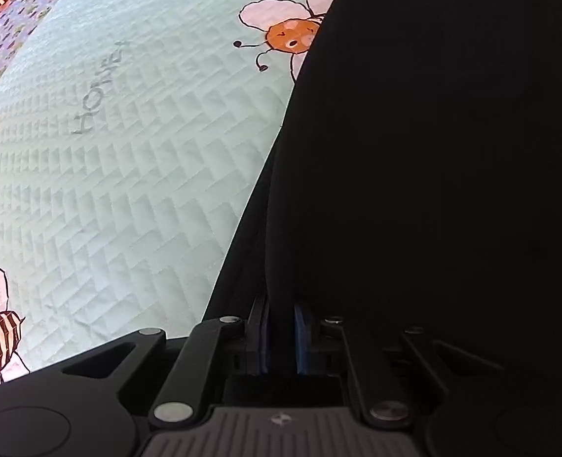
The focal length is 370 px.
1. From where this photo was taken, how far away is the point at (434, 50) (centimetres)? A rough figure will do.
16cm.
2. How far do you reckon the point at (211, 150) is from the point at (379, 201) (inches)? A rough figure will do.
About 5in.
